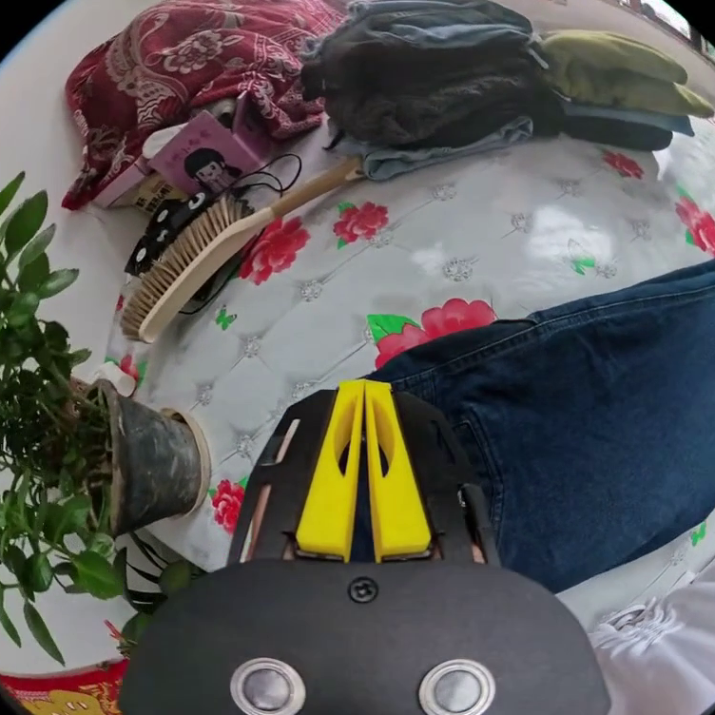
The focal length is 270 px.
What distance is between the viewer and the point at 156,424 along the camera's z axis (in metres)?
0.302

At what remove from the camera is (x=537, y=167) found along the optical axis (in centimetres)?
30.6

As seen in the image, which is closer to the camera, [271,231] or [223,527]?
[223,527]

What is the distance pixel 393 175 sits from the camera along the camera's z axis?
0.386 meters

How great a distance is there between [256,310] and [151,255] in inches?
14.83

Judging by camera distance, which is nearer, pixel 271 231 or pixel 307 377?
pixel 307 377

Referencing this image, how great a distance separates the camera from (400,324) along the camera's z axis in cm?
31.3

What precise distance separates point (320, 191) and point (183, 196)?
442 mm

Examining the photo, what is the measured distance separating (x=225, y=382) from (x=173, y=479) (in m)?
0.168

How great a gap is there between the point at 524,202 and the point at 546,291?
148 millimetres

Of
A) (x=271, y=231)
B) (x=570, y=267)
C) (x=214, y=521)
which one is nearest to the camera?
(x=570, y=267)

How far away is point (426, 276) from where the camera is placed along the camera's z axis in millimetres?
319

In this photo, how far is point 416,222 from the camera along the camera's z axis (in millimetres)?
345

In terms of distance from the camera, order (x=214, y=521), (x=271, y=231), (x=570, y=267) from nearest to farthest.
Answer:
(x=570, y=267) < (x=214, y=521) < (x=271, y=231)

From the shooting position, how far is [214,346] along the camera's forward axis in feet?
1.403

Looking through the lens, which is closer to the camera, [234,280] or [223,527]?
[223,527]

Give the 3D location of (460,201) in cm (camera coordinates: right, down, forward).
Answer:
(14.4, -22.7, 33.2)

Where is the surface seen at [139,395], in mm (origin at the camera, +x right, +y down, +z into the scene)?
(-525, 77, 515)

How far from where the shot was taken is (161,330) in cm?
43.0

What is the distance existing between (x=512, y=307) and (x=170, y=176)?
30.06 inches

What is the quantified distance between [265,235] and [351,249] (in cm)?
19.1

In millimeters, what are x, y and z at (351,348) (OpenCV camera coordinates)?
(-8, -11, 328)

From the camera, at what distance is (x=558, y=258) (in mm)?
267
